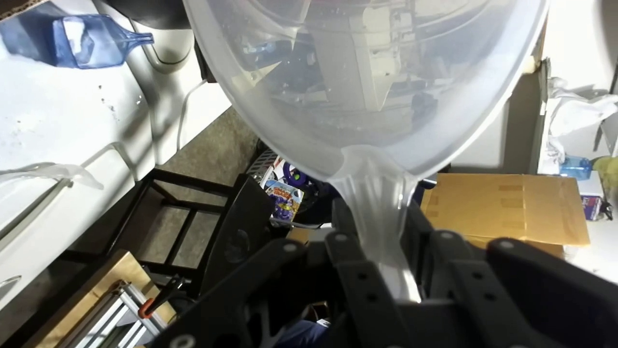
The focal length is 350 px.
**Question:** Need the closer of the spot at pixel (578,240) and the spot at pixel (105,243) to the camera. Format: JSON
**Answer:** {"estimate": "spot at pixel (105,243)"}

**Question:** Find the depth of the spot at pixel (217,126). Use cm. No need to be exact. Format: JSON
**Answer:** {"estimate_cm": 192}

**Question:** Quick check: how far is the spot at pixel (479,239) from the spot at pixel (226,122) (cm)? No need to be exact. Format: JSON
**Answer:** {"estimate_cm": 143}

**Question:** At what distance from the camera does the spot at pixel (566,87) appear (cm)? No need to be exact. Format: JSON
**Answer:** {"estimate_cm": 187}

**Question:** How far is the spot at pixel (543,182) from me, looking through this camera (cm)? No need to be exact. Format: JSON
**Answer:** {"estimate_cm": 184}

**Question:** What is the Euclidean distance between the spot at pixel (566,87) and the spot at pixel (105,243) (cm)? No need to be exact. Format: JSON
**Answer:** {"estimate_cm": 228}

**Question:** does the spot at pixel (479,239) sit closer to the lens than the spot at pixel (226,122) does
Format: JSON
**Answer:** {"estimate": true}

